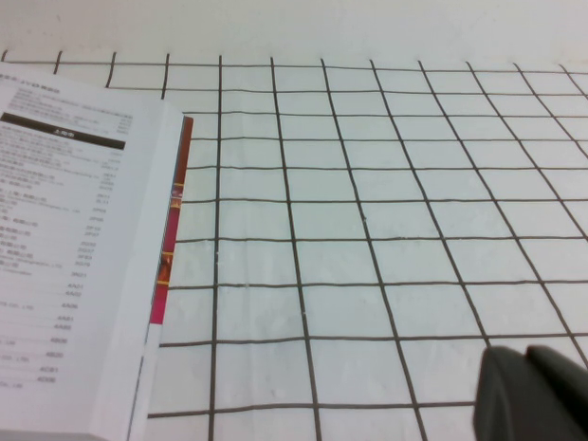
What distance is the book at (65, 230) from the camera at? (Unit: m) 0.339
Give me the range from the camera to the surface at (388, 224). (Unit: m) 0.385
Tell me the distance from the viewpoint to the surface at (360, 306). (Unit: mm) 326
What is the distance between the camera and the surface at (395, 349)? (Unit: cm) 30.5
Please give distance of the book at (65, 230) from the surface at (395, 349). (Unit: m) 0.201
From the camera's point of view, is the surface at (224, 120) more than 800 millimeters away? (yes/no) no
